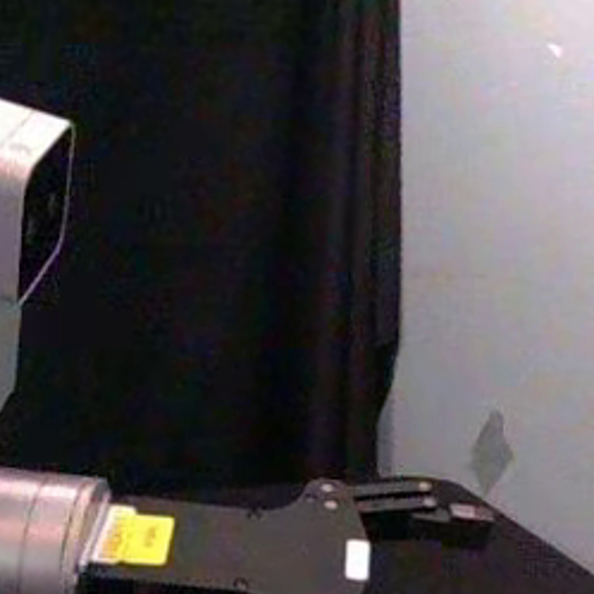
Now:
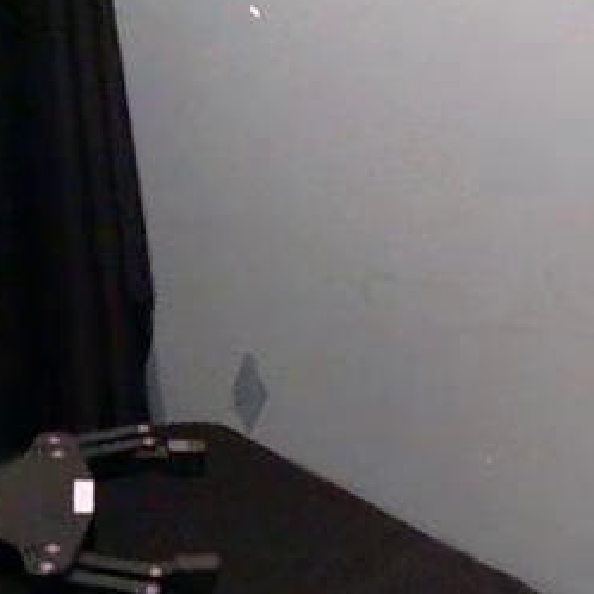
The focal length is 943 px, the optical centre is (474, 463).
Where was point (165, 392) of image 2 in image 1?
[399, 442]
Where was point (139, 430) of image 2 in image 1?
[419, 488]
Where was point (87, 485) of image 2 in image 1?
[361, 547]
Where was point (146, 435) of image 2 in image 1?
[426, 494]
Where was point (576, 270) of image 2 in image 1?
out of view
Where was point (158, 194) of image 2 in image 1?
[419, 237]
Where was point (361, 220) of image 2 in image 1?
out of view
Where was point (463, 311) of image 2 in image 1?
out of view
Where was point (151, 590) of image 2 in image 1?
out of view
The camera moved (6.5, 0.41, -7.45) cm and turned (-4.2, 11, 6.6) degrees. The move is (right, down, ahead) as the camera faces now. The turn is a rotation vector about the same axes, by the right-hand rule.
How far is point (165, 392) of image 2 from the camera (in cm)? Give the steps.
In image 1: (399, 442)
Lens distortion: small
Corrected for the turn = (399, 442) rotated by (4.2, -11, -6.6) degrees = (205, 390)
Disparity in x = 205 - 165 = 40 px
Pixels from centre = 205 - 474 = -269 px
Depth = (focal length * move right - pixels from centre * move ahead) / disparity = (943 * 6.5 - (-269) * (-7.45)) / 40 = (6129.5 - 2004.05) / 40 = 4125.45 / 40 = 103.1 cm
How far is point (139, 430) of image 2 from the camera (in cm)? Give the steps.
In image 1: (419, 488)
Lens distortion: small
Corrected for the turn = (419, 488) rotated by (4.2, -11, -6.6) degrees = (233, 436)
Disparity in x = 233 - 139 = 94 px
Pixels from centre = 233 - 474 = -241 px
Depth = (focal length * move right - pixels from centre * move ahead) / disparity = (943 * 6.5 - (-241) * (-7.45)) / 94 = (6129.5 - 1795.45) / 94 = 4334.05 / 94 = 46.1 cm
